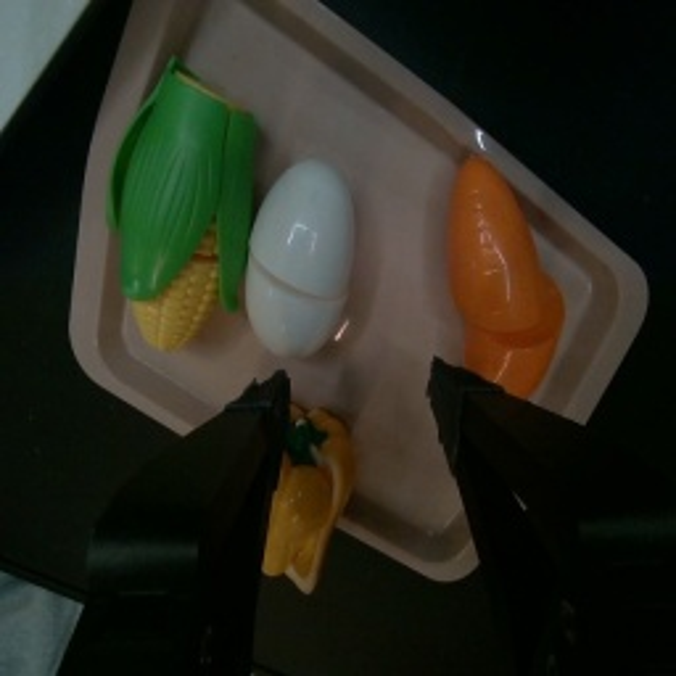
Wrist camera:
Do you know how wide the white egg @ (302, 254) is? Approximately 3.8 cm.
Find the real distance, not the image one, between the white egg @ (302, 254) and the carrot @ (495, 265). That's roughly 7.1 cm.
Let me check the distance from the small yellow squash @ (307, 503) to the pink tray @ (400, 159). That's roughly 10.8 cm.
